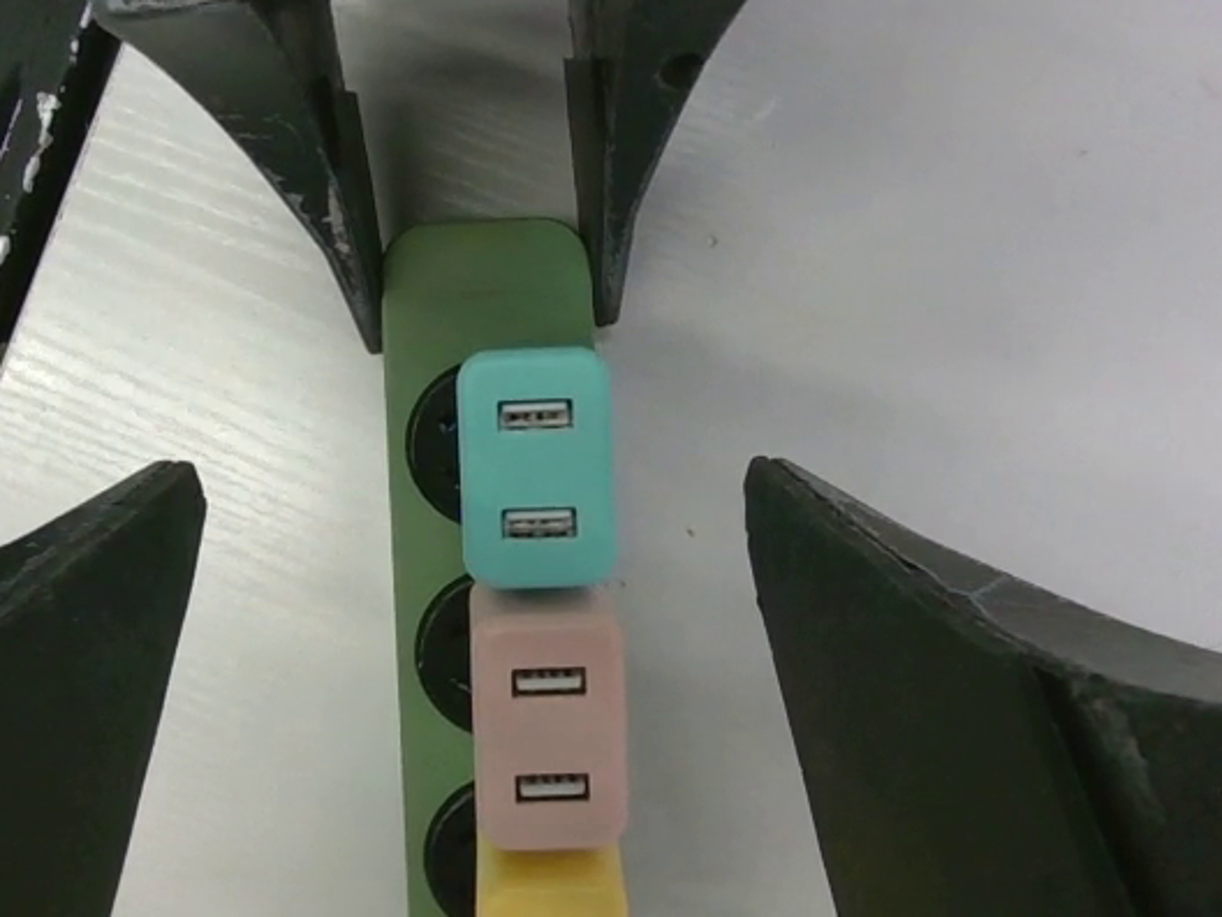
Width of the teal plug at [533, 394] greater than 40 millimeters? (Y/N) N
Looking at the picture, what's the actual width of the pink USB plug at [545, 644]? 25 millimeters or so.
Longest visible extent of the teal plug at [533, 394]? Looks like 40 millimeters.
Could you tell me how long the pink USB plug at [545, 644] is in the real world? Roughly 43 millimeters at its longest.
